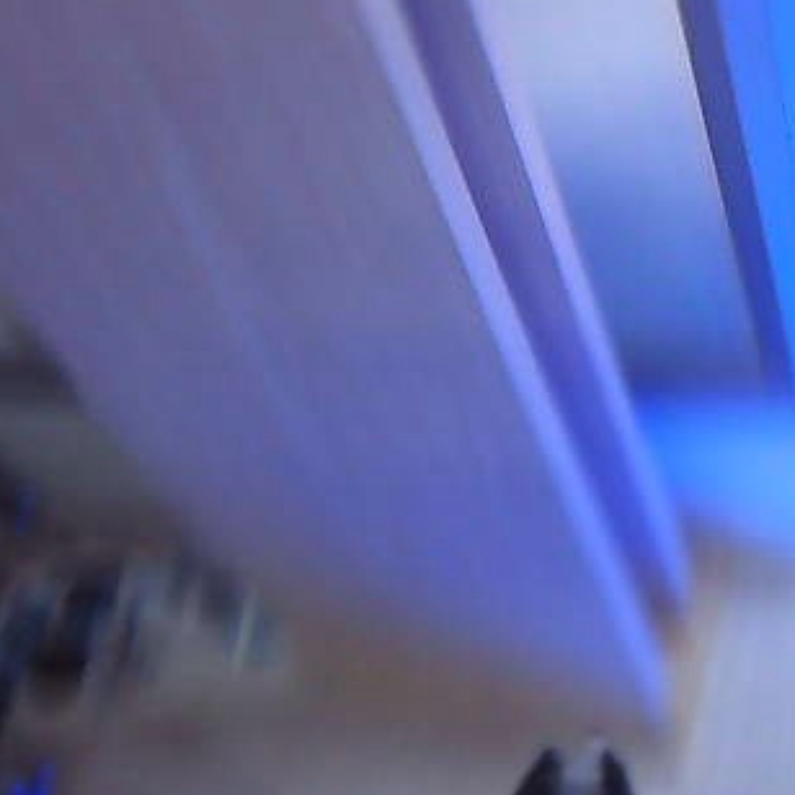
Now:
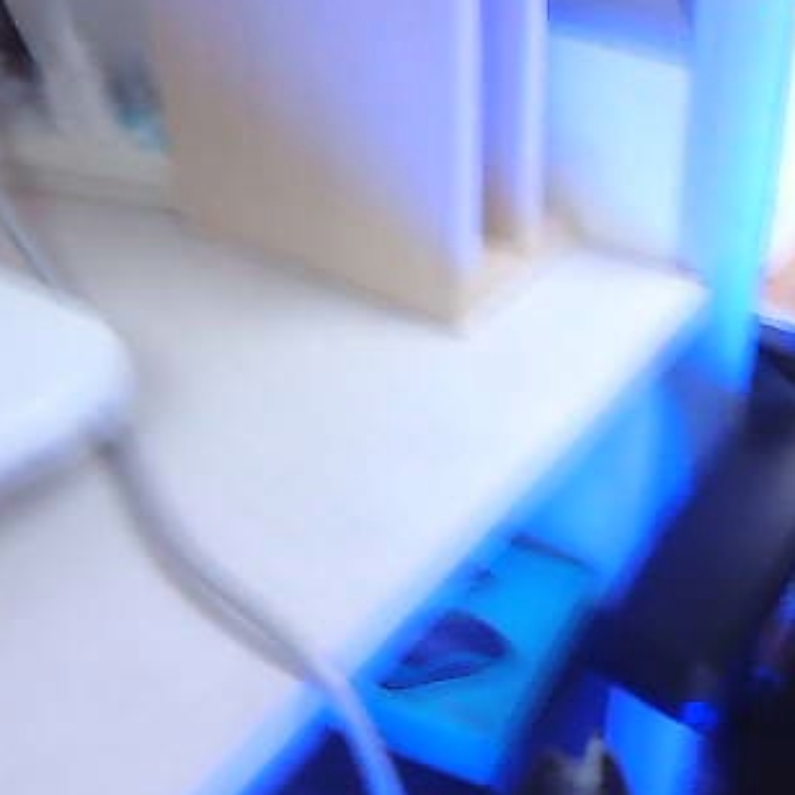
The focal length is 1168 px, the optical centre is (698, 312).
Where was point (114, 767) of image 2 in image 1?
out of view
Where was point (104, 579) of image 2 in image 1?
out of view
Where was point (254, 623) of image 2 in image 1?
out of view
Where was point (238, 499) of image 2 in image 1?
out of view
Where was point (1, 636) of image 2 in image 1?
out of view
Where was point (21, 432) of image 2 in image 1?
out of view
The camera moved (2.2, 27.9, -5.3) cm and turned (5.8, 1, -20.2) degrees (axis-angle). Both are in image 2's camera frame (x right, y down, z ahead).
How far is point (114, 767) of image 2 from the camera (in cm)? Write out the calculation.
Same point in image 1: out of view, so can't triangulate
Depth ~ 38.7 cm
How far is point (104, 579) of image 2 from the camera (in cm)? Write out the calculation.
Same point in image 1: out of view, so can't triangulate
Depth ~ 45.1 cm
